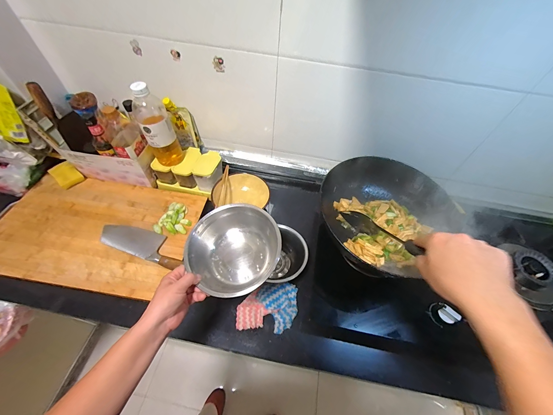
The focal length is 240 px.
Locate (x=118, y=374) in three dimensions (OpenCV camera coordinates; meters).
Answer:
(-0.223, 0.236, 0.337)

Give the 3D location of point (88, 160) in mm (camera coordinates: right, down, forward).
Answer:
(-557, -140, 706)

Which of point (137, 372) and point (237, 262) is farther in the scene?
point (237, 262)

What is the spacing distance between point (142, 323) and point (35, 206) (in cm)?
62.9

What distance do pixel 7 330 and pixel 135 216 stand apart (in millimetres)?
412

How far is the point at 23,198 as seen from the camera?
28.82 inches

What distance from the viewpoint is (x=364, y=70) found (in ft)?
2.019

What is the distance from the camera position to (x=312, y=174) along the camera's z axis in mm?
825

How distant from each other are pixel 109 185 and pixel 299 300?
0.687m

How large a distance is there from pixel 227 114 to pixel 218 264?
0.604m

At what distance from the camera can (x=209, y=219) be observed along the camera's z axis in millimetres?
506

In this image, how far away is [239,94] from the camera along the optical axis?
32.86 inches

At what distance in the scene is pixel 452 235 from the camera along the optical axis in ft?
0.935

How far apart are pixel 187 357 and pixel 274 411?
1.546 ft

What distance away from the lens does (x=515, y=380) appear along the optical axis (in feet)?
0.668

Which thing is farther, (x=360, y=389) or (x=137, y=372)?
(x=360, y=389)

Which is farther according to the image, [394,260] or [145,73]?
[145,73]

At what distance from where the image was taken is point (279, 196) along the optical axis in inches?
33.64

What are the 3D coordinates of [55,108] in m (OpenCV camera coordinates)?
(-0.633, -0.285, 0.683)

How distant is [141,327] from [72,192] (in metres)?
0.637

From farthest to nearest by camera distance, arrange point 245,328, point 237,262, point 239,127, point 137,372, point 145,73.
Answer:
1. point 239,127
2. point 145,73
3. point 245,328
4. point 237,262
5. point 137,372

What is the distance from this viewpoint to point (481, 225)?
3.008ft

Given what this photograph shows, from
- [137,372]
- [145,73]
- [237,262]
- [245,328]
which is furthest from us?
[145,73]
